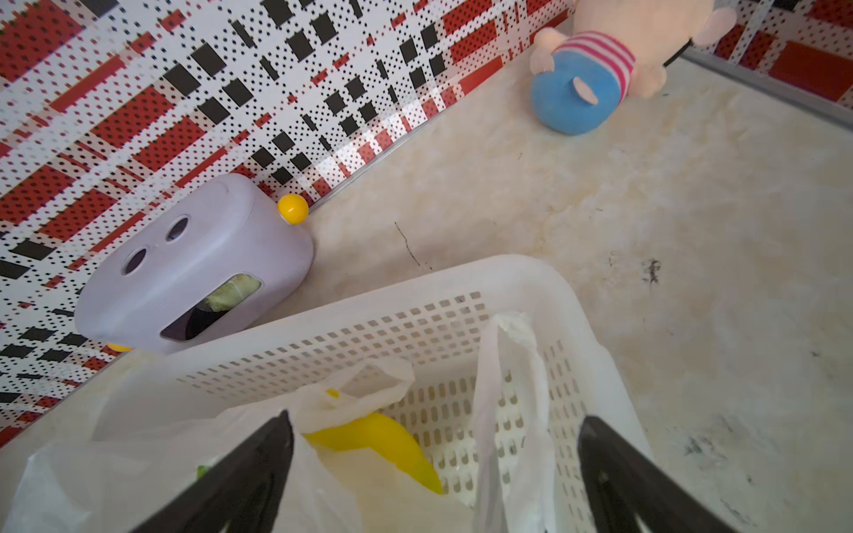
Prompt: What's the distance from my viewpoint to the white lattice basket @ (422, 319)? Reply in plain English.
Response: The scene depth at the white lattice basket @ (422, 319) is 210 millimetres.

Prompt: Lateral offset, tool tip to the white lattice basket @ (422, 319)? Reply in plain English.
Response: Lining my fingers up with the white lattice basket @ (422, 319) takes a sideways move of 6 millimetres to the left.

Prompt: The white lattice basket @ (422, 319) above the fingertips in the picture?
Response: Yes.

